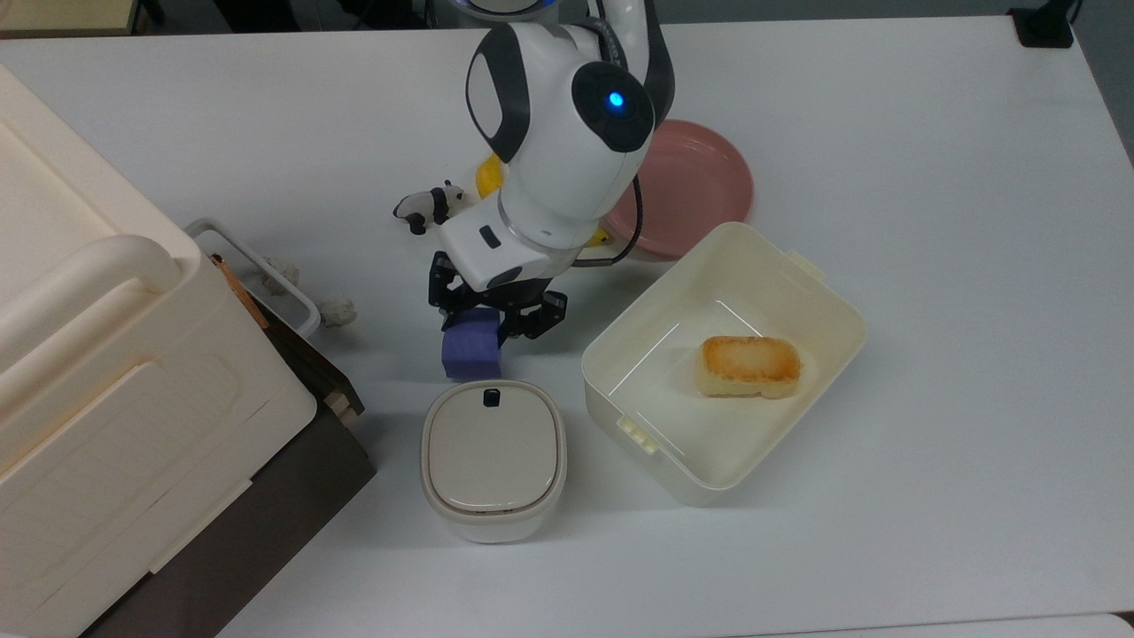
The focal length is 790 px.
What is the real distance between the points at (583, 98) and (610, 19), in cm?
16.5
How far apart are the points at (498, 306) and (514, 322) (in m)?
0.025
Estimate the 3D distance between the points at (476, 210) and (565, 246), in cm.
8.0
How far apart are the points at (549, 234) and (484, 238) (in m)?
0.055
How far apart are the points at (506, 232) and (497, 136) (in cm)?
7.7
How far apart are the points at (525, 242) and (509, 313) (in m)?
0.145
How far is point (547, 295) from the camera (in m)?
0.776
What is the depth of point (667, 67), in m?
0.665
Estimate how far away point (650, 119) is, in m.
0.579
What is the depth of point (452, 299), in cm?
79.5
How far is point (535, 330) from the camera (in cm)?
80.5
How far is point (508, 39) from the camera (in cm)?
60.9
